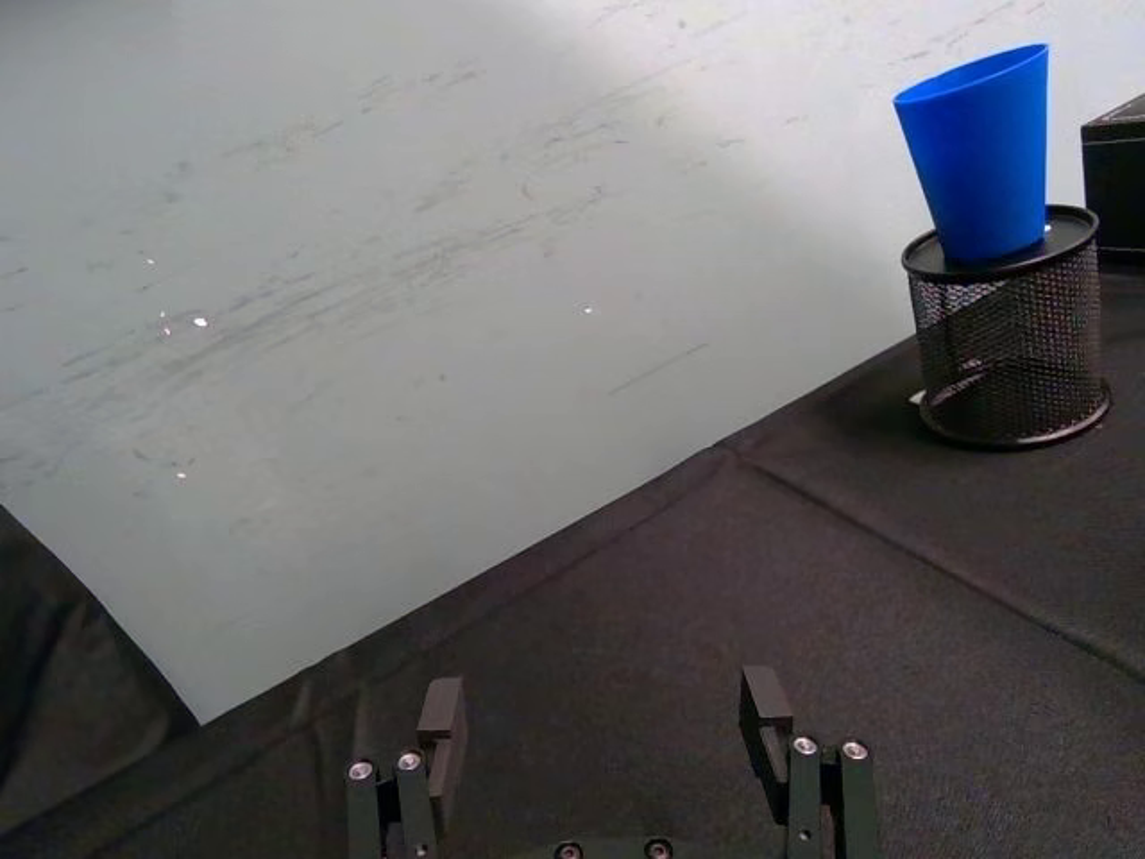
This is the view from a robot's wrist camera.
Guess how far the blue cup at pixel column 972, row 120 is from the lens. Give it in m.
0.301 m or so.
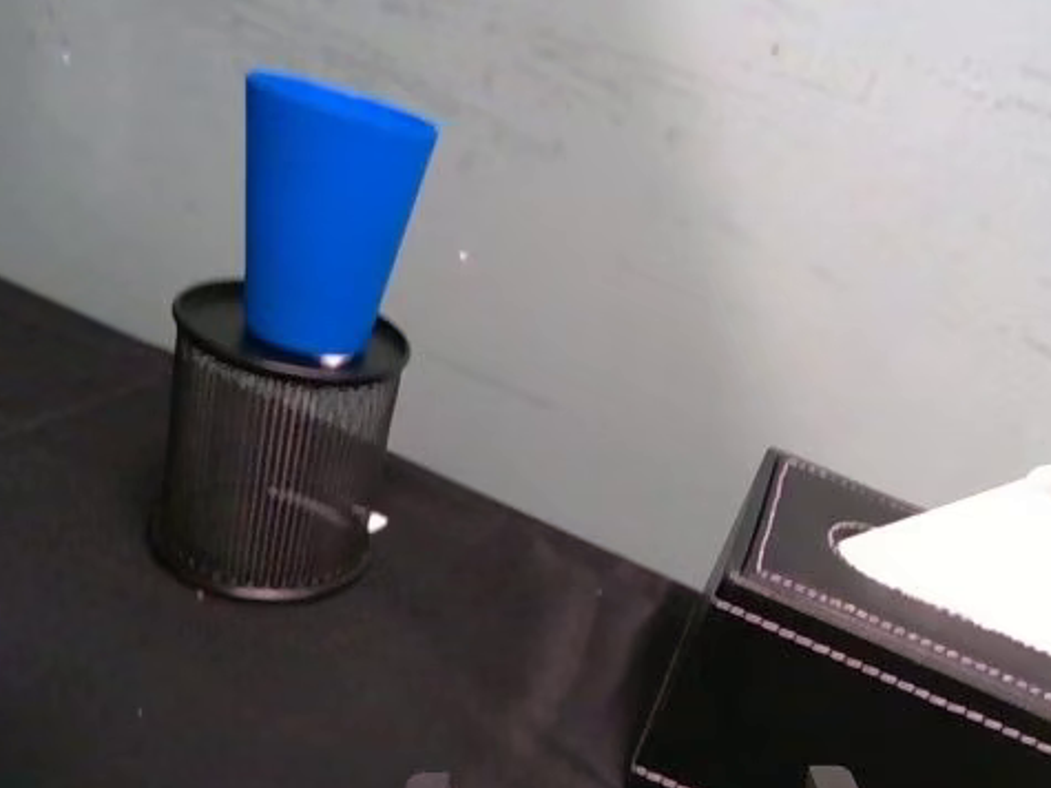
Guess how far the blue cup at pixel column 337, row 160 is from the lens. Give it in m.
0.264 m or so.
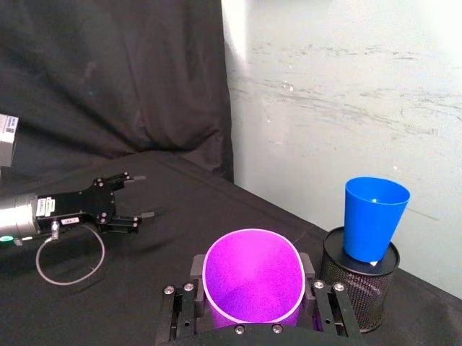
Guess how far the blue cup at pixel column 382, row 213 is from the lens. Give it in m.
0.276 m or so.
